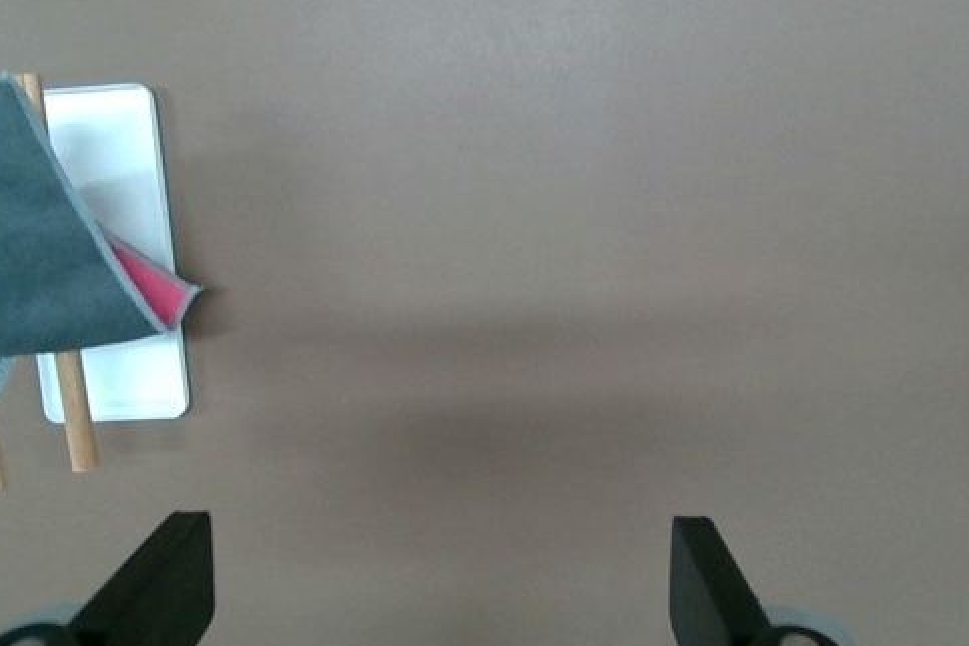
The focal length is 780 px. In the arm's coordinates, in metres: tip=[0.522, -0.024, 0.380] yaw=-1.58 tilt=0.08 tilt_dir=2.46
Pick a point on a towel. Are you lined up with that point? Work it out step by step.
Towel: pixel (19, 275)
Going straight down, the gripper lands at: (508, 241)
Offset right in the image ≈ -0.271 m
Offset up in the image ≈ 0.003 m
Image right, in the arm's axes = (cos(yaw), sin(yaw)) = (cos(-1.58), sin(-1.58)) = (-0.009, -1.000)
Image up, in the arm's axes = (-sin(yaw), cos(yaw)) = (1.000, -0.009)
Move = offset right * image right + offset up * image up = -0.271 * (-0.009, -1.000) + 0.003 * (1.000, -0.009) = (0.005, 0.271) m
New position = tip + move = (0.522, -0.024) + (0.005, 0.271) = (0.527, 0.247) m
Length of the move = sqrt(0.005^2 + 0.271^2) = 0.271 m
Lined up (within 0.02 m)? 0.271 >= 0.02, so no
